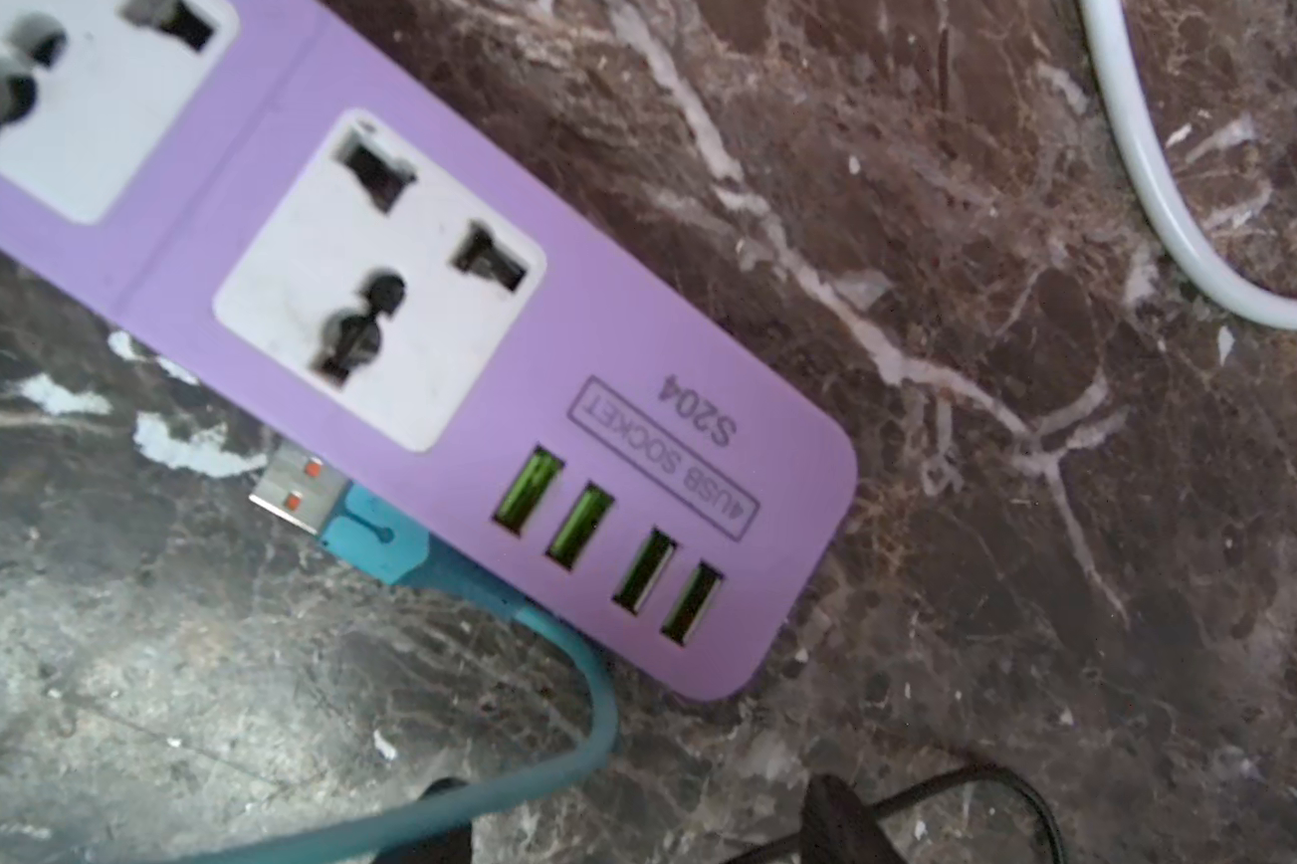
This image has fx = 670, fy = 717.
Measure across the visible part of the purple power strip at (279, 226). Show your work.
Real size ≈ 4.8 cm
Edges: (188, 366), (388, 61)
Size in pixels = √((388 - 188)² + (366 - 61)²) = 365 px
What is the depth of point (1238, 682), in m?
0.175
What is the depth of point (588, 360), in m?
0.101
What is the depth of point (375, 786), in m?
0.126
